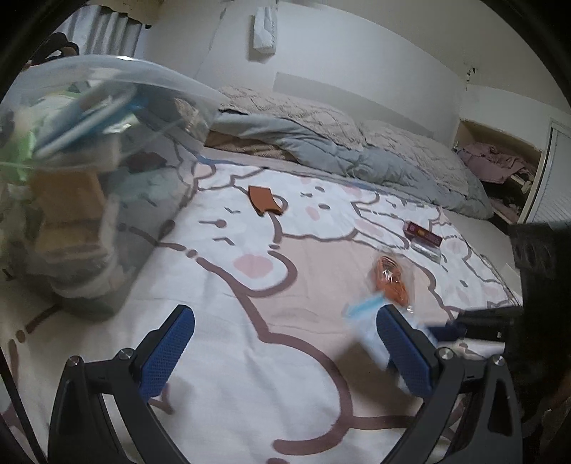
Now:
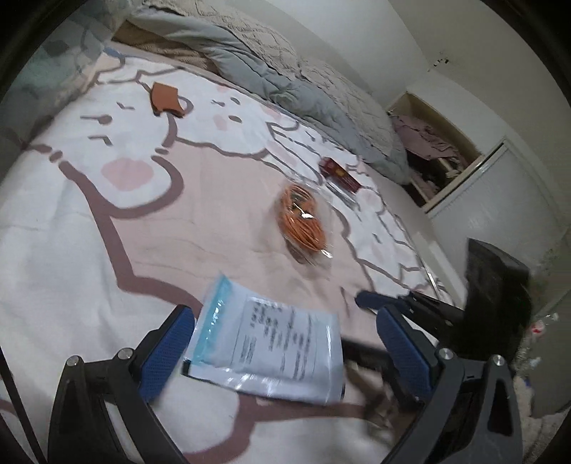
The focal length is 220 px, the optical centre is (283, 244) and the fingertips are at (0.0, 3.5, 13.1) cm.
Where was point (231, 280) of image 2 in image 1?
[340, 334]
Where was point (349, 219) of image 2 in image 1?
[434, 273]
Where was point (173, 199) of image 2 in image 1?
[291, 282]
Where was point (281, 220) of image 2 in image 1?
[374, 287]
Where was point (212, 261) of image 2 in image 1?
[325, 322]
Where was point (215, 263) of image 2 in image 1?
[327, 323]
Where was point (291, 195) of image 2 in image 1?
[382, 264]
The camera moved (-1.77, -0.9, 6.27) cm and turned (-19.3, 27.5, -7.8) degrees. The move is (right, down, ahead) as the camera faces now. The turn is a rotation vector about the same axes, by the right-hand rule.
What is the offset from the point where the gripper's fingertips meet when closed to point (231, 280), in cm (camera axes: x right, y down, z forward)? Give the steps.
In image 1: (340, 334)
Lens distortion: too large to triangulate
Estimated depth ~ 14.2 cm
Right of the camera ~ -3.5 cm
Down from the camera ~ 2.4 cm
Offset = (right, down, depth) - fingertips = (-3.5, 2.4, 14.2) - (0.0, 3.5, 13.1) = (-3.5, -1.1, 1.1) cm
Between the fingers? maybe
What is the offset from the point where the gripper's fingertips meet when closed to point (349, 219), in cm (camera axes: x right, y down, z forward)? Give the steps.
In image 1: (434, 273)
Lens distortion: too large to triangulate
Estimated depth ~ 35.2 cm
Right of the camera ~ 11.0 cm
Down from the camera ~ -4.1 cm
Offset = (right, down, depth) - fingertips = (11.0, -4.1, 35.2) - (0.0, 3.5, 13.1) = (11.0, -7.6, 22.1) cm
Between the fingers? no
